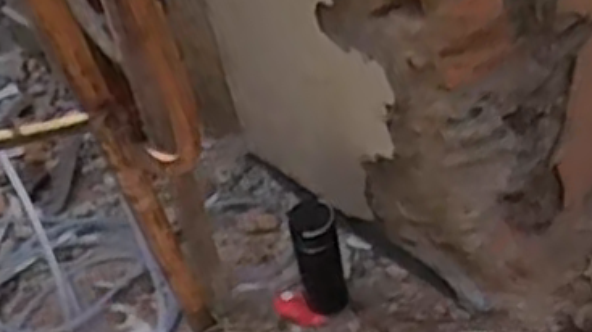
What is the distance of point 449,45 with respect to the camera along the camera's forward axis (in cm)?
118.2

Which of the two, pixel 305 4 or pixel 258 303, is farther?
pixel 258 303

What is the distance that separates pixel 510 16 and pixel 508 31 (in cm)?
2.2

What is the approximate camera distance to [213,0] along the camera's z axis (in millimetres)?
1457

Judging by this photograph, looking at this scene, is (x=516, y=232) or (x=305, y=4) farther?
(x=516, y=232)

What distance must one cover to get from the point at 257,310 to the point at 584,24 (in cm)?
69.2

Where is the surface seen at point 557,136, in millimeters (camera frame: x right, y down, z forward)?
(372, -44, 1410)

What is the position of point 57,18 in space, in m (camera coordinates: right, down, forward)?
(-0.240, -0.148, 1.072)

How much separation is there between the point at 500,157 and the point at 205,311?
0.524 metres

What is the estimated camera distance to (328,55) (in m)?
1.318

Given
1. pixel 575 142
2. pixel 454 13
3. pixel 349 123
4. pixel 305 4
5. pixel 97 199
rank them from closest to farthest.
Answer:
pixel 454 13 → pixel 305 4 → pixel 349 123 → pixel 575 142 → pixel 97 199

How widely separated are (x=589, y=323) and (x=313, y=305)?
1.424ft

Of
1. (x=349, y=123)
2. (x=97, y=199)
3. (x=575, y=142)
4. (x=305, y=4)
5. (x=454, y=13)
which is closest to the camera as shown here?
(x=454, y=13)

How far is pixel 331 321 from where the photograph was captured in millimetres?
1582

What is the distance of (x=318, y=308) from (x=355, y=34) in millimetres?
524

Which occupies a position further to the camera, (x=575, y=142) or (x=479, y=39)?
(x=575, y=142)

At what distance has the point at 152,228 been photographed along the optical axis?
1.375m

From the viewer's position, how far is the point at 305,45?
134.3 centimetres

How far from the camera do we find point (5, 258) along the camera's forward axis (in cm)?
176.1

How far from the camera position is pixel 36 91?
1.981m

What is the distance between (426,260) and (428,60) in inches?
16.83

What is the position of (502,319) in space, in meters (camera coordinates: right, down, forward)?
(0.317, 0.236, 1.514)

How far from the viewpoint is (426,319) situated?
1553 millimetres
